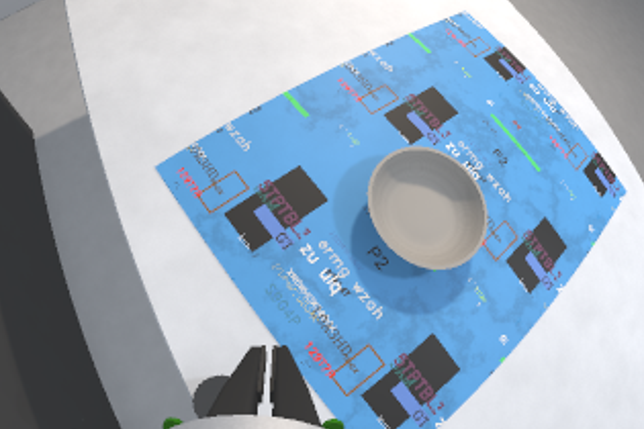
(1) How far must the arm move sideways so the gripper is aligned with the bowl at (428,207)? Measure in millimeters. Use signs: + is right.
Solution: 113
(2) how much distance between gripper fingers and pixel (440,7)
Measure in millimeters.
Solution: 435
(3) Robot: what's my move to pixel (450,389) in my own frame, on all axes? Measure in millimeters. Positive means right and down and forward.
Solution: [122, 100, 90]
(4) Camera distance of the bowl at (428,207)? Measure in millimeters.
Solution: 293
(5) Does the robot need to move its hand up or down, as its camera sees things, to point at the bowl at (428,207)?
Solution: up
